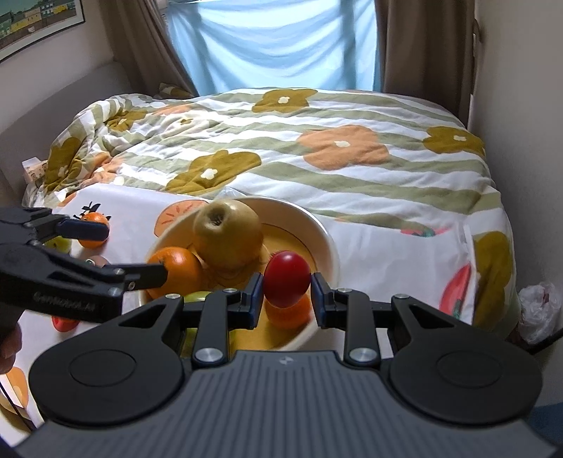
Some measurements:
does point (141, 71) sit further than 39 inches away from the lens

yes

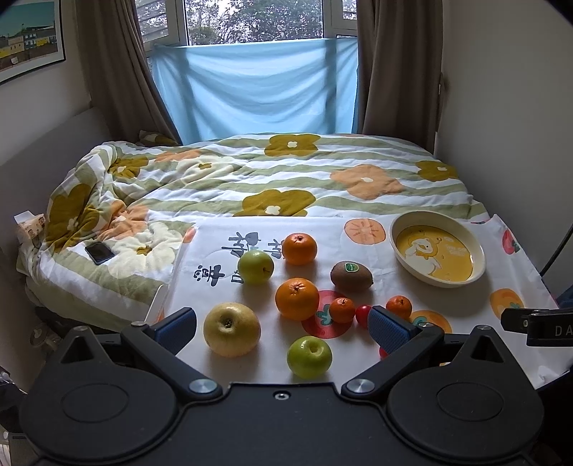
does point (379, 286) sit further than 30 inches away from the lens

no

